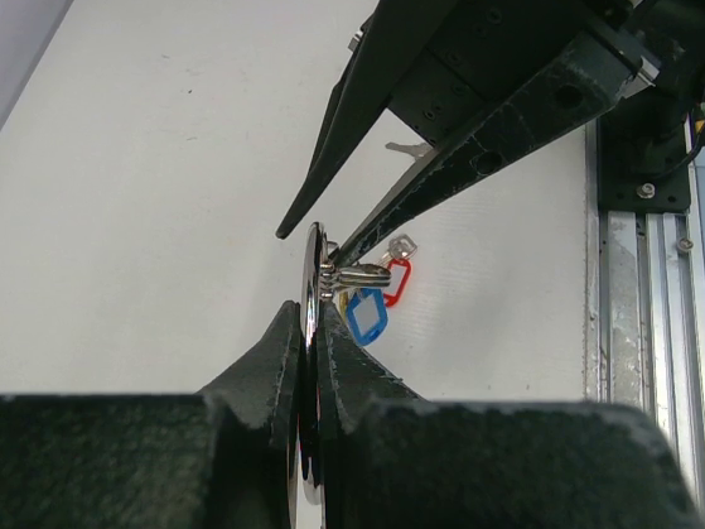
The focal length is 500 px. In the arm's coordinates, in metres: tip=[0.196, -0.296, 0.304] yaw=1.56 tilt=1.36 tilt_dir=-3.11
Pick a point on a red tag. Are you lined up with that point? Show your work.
Red tag: at (401, 265)
Going straight down, the gripper lands at: (390, 432)
Error right in the image ≈ 0.019 m
Error up in the image ≈ 0.143 m
Image right, in the arm's axes = (cos(yaw), sin(yaw)) = (cos(1.56), sin(1.56)) = (0.011, 1.000)
Image up, in the arm's axes = (-sin(yaw), cos(yaw)) = (-1.000, 0.011)
Move = error right × image right + error up × image up = 0.019 × (0.011, 1.000) + 0.143 × (-1.000, 0.011) = (-0.143, 0.021) m
Target = tip + move = (0.196, -0.296) + (-0.143, 0.021) = (0.053, -0.275) m
Distance to move = √((-0.143)² + 0.021²) = 0.145 m
Lined up (within 0.02 m)? 0.145 ≥ 0.02, so no
